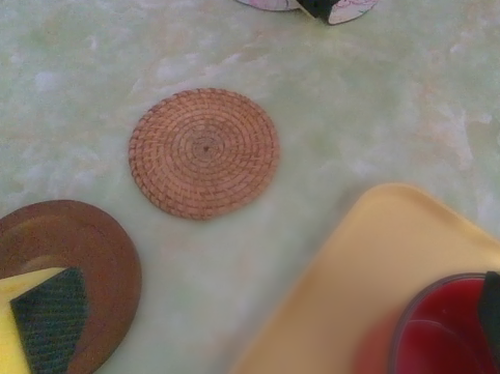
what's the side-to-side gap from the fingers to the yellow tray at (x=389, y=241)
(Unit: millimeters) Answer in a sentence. To line the gripper up with the yellow tray at (x=389, y=241), it needs to move 71mm to the right.
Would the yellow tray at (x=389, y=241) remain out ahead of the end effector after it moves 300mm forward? no
